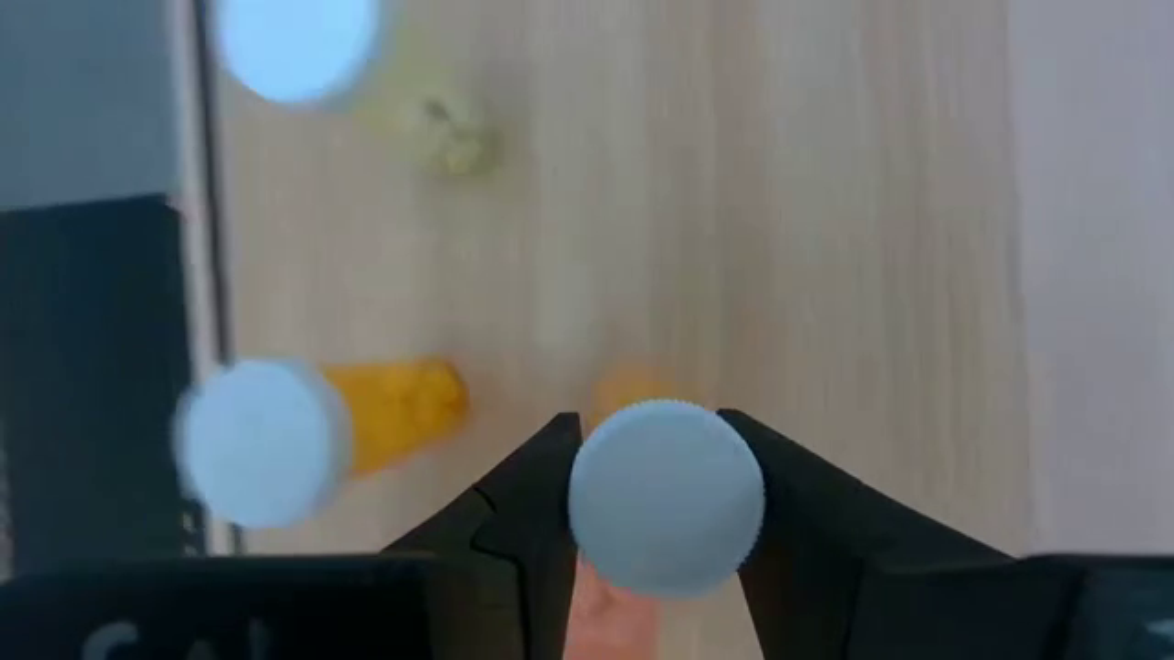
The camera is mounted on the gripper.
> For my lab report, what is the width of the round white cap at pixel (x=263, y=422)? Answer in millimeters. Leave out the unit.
27
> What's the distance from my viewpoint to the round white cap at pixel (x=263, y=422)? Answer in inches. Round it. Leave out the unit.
4
